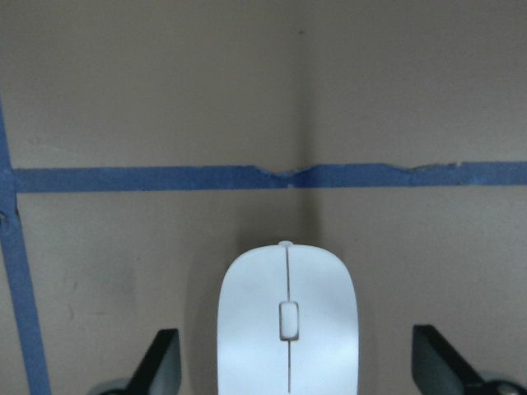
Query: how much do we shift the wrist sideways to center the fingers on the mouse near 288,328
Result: 0.003 meters left
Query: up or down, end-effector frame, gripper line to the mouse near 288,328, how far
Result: 0.008 meters up
